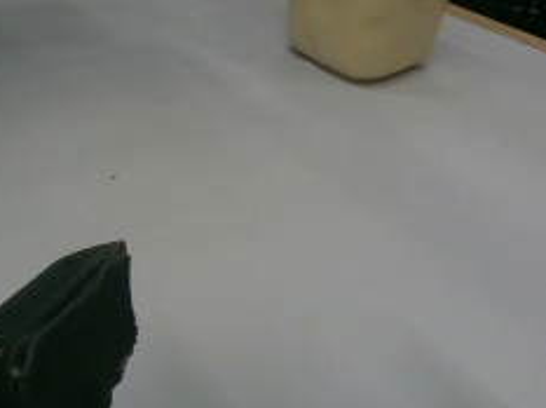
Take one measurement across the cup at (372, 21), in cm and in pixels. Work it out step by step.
Real span ≈ 9.7 cm
Opposite edges: (289, 21), (439, 21)
Span in pixels = 439 − 289 = 150 px
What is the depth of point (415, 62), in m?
0.343
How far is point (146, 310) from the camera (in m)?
0.177
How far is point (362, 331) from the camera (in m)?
0.180
